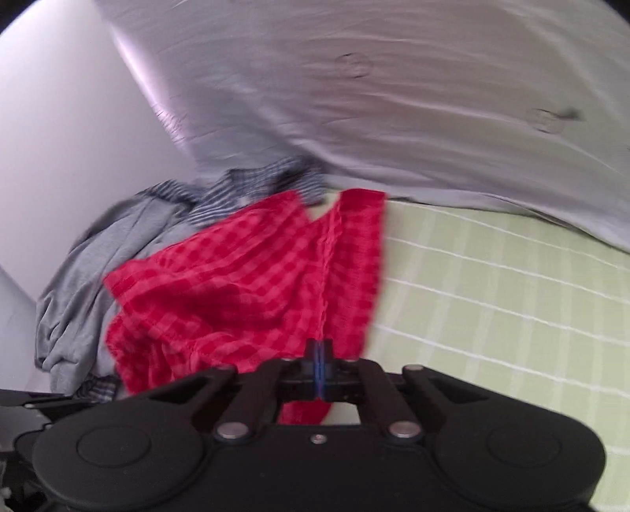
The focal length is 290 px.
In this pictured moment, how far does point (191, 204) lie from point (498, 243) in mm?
336

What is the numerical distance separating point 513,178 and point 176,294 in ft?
1.033

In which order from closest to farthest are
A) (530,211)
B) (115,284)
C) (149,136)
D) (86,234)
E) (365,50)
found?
1. (115,284)
2. (365,50)
3. (530,211)
4. (86,234)
5. (149,136)

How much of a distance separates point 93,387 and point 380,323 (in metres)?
0.327

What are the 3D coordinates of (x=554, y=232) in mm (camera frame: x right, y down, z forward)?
(235, -42, 225)

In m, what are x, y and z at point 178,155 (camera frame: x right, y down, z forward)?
(-0.277, -0.228, 0.485)

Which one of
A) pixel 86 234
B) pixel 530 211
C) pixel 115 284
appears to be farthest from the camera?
pixel 86 234

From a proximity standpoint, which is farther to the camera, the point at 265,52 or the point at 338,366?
the point at 265,52

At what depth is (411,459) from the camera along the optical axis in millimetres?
47

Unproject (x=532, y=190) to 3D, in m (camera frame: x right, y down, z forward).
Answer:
(0.212, -0.083, 0.230)

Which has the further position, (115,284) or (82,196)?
(82,196)

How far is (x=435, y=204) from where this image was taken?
28.8 cm

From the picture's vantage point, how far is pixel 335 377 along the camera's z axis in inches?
3.71

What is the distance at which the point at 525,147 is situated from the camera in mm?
203

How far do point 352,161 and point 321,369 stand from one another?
284mm

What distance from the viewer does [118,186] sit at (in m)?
0.400

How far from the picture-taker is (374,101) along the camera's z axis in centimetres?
25.0

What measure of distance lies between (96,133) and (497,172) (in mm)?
573

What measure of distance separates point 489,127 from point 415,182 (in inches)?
4.24

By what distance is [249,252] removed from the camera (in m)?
0.226

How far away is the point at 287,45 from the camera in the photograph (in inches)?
9.31

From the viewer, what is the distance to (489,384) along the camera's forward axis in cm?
17.3

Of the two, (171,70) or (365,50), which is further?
(171,70)
